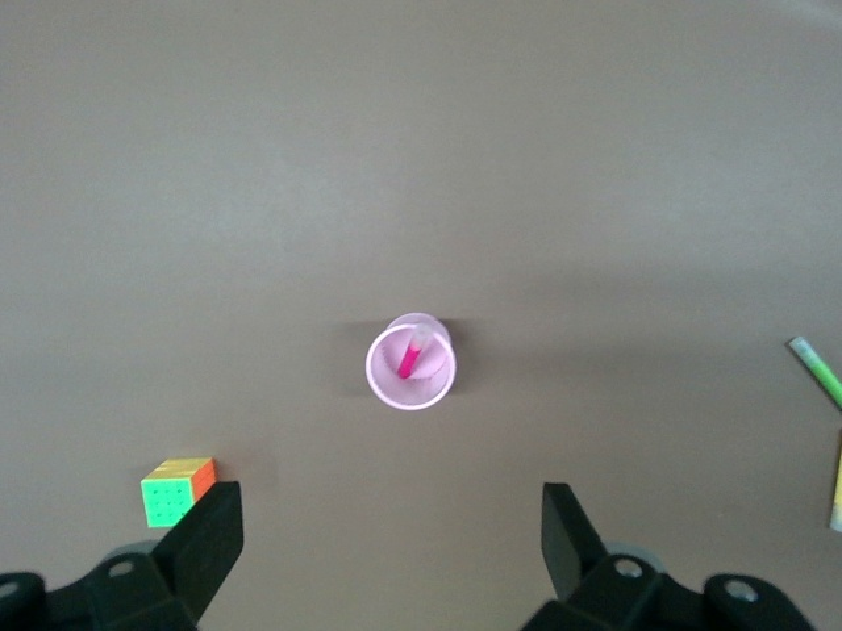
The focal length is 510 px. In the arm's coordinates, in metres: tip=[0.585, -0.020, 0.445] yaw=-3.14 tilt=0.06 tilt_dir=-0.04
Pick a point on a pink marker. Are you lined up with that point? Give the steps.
Pink marker: pixel (419, 338)
Where the gripper would land: (438, 342)
Gap right in the picture ~ -0.020 m
Gap up in the picture ~ 0.010 m
Picture right, in the arm's axes = (cos(yaw), sin(yaw)) = (cos(-3.14), sin(-3.14)) = (-1.000, -0.002)
Picture up, in the arm's axes = (-sin(yaw), cos(yaw)) = (0.002, -1.000)
Move = gap right * picture right + gap up * picture up = -0.020 * (-1.000, -0.002) + 0.010 * (0.002, -1.000) = (0.020, -0.010) m
New position = tip + move = (0.585, -0.020) + (0.020, -0.010) = (0.605, -0.030) m
Length of the move = sqrt(0.020**2 + (-0.010)**2) = 0.022 m
Lined up (within 0.02 m)? 0.022 >= 0.02, so no
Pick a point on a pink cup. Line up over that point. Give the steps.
Pink cup: pixel (428, 384)
Where the gripper would land: (438, 342)
Gap right in the picture ~ -0.012 m
Gap up in the picture ~ -0.046 m
Picture right, in the arm's axes = (cos(yaw), sin(yaw)) = (cos(-3.14), sin(-3.14)) = (-1.000, -0.002)
Picture up, in the arm's axes = (-sin(yaw), cos(yaw)) = (0.002, -1.000)
Move = gap right * picture right + gap up * picture up = -0.012 * (-1.000, -0.002) + (-0.046) * (0.002, -1.000) = (0.012, 0.046) m
New position = tip + move = (0.585, -0.020) + (0.012, 0.046) = (0.597, 0.026) m
Length of the move = sqrt(0.012**2 + 0.046**2) = 0.048 m
Lined up before moving (within 0.02 m)? 0.048 >= 0.02, so no
